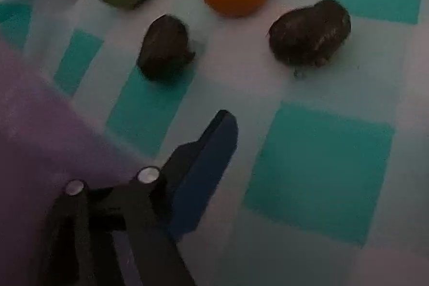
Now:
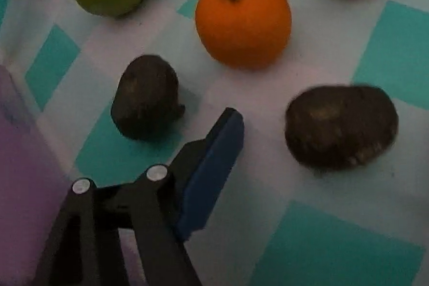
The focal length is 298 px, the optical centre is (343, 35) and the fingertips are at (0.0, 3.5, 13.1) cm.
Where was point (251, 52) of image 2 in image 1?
out of view
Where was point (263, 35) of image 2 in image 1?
out of view
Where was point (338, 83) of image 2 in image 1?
[307, 6]
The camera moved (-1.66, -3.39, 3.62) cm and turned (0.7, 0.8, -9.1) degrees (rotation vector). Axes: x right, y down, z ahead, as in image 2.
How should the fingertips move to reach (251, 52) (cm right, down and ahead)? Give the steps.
Match in image 1: out of view, so can't triangulate
Depth ≈ 11.8 cm
Right of the camera ≈ -3.8 cm
Down from the camera ≈ 0.7 cm
Offset = (right, down, depth) - fingertips = (-3.8, 0.7, 11.8) - (0.0, 3.5, 13.1) = (-3.8, -2.8, -1.3) cm
If I closed now, would that point be between the fingertips? no
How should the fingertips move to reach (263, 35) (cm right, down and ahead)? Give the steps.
Match in image 1: out of view, so can't triangulate
Depth ≈ 11.8 cm
Right of the camera = (x - centre x) · depth / focal length = (263 - 343) · 11.8 / 298 = -3.2 cm
Down from the camera = (y - centre y) · depth / focal length = (35 - 35) · 11.8 / 298 = 0.0 cm
Offset = (right, down, depth) - fingertips = (-3.2, 0.0, 11.8) - (0.0, 3.5, 13.1) = (-3.2, -3.5, -1.3) cm
If I closed now, would that point be between the fingertips? no
